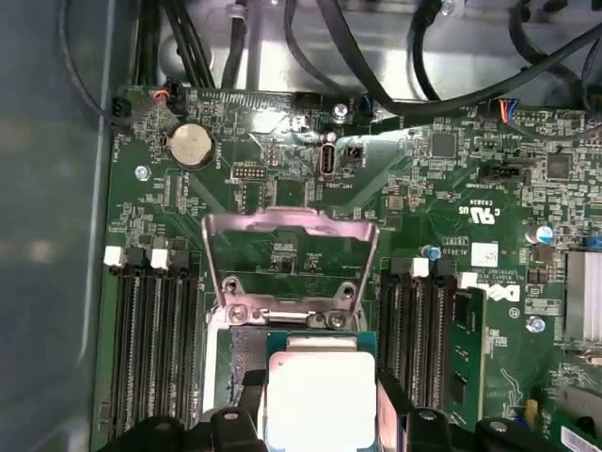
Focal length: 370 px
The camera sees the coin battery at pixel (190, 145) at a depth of 0.18 metres.
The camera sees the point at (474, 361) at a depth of 0.15 metres.
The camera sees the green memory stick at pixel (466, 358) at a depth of 0.16 metres.
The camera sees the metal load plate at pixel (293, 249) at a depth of 0.18 metres.
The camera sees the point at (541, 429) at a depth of 0.16 metres.
